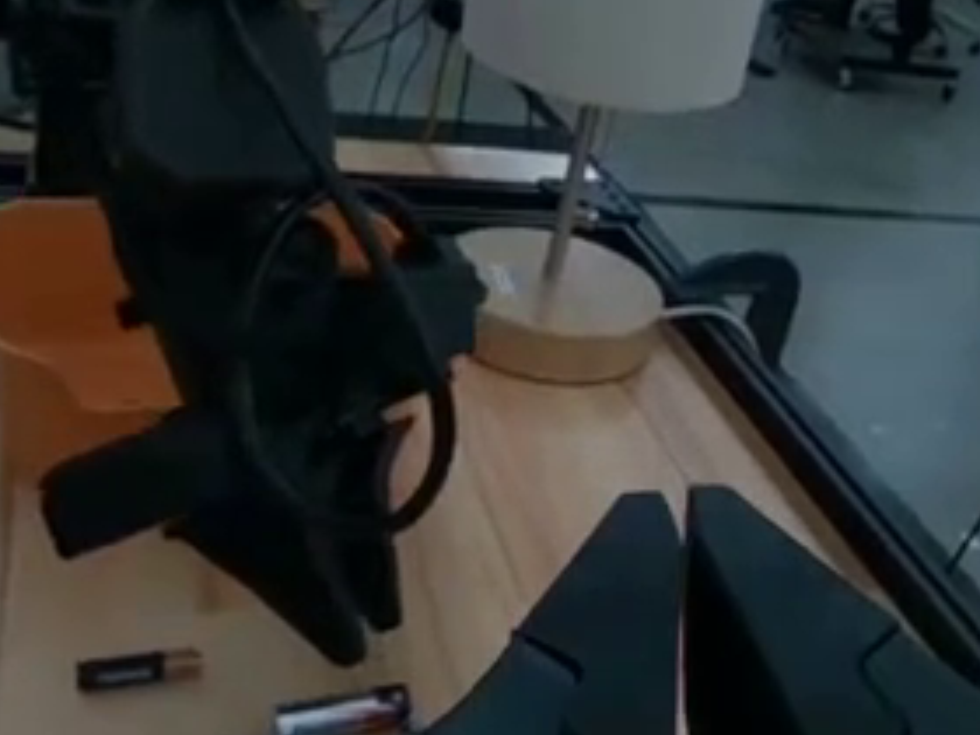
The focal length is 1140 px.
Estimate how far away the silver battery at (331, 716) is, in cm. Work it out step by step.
True size ≈ 4.8 cm
Edges: (277, 723), (409, 707)
Size in pixels = √((409 − 277)² + (723 − 707)²) = 133 px
Depth = focal length × true size / size in pixels = 1140 × 4.8 / 133 = 41.1 cm
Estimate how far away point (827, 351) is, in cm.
263.9
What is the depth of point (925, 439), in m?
2.366
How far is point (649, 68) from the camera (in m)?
0.559
